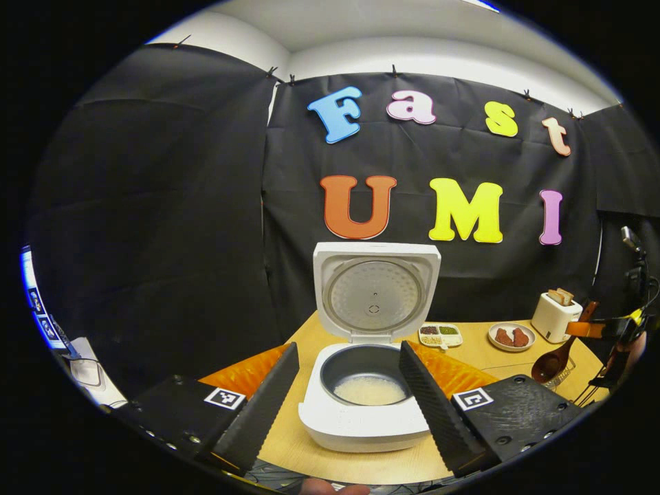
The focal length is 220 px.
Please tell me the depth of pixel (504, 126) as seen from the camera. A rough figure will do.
599 mm
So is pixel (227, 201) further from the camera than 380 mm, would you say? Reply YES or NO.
YES
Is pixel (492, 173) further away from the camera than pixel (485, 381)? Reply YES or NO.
YES
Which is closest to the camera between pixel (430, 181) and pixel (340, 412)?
pixel (340, 412)
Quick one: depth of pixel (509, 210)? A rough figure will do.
678 mm
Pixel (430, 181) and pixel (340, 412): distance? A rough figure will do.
877 mm
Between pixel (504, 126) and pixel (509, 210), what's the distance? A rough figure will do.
456 mm
